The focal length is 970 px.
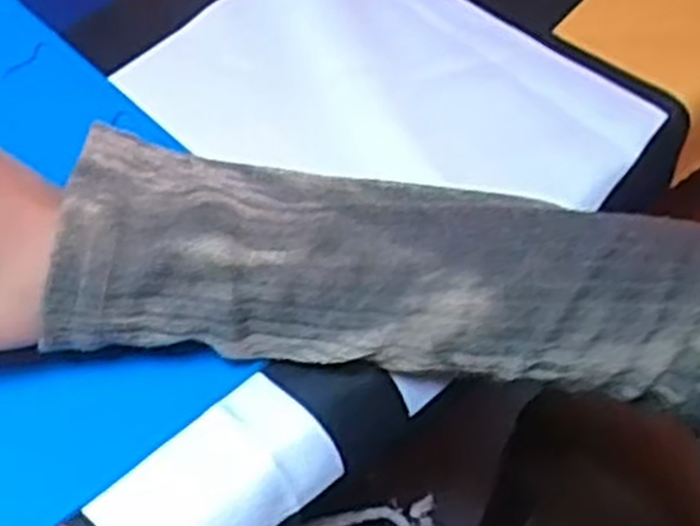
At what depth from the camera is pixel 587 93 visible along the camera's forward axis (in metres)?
0.435

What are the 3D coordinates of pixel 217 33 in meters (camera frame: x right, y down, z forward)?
(-0.061, -0.104, 0.437)

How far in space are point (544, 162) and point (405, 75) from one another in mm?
73

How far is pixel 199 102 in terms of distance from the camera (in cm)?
41.5

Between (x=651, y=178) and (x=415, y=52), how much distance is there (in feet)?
0.398

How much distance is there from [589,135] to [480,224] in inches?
4.45

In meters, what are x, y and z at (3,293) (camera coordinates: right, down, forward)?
(-0.102, 0.009, 0.280)

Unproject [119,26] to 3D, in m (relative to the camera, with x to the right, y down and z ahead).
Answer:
(-0.105, -0.107, 0.433)

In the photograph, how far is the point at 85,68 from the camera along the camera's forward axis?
1.363 ft

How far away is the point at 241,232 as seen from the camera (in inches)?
12.14

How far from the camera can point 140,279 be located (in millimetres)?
293

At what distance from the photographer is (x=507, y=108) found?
1.389ft

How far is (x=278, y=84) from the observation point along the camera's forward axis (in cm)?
42.4

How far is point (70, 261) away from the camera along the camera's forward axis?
11.27 inches

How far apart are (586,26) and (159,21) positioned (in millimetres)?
205

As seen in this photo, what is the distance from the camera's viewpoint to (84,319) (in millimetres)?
291

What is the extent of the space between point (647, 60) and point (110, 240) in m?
0.287

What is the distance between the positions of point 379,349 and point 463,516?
0.589 meters
